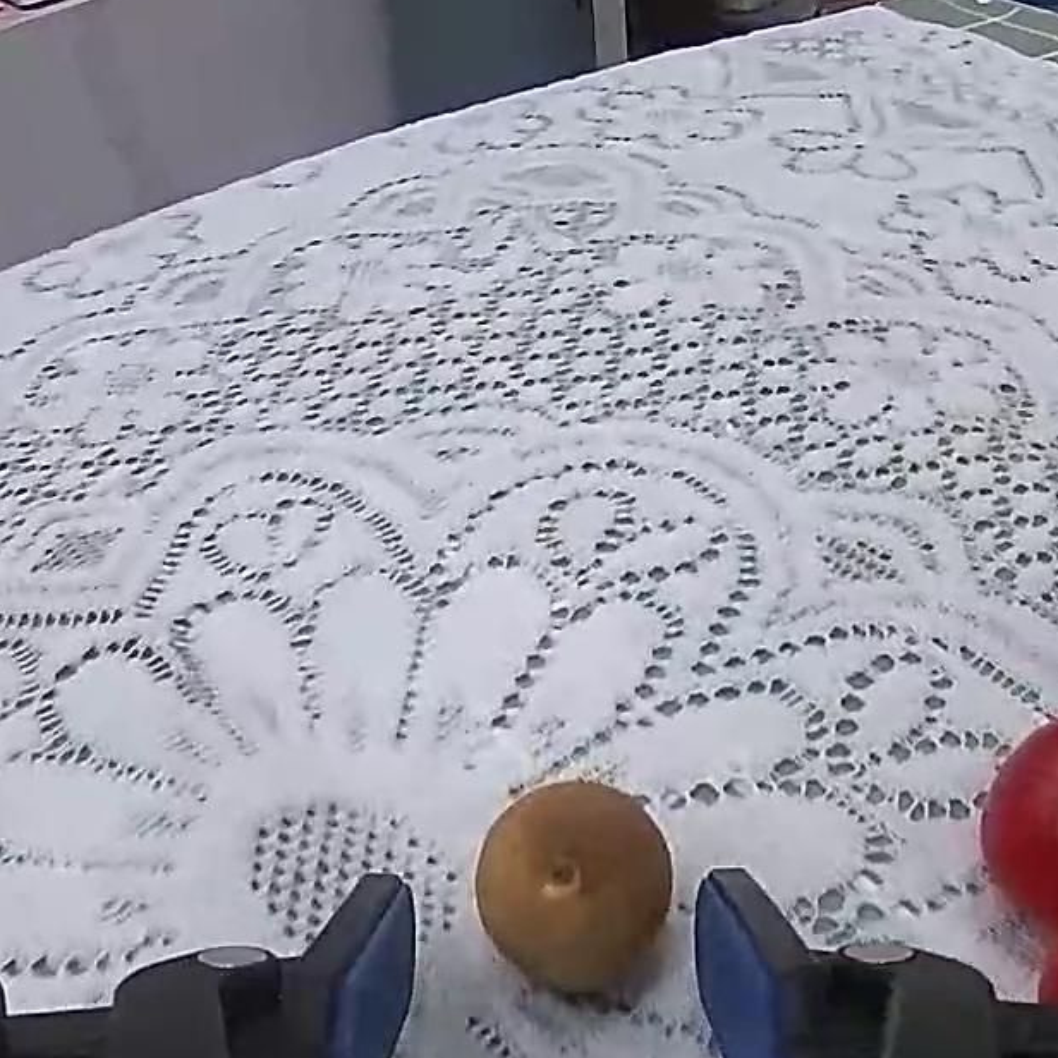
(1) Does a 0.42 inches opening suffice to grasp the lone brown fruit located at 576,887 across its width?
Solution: No
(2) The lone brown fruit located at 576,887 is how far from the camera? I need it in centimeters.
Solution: 16
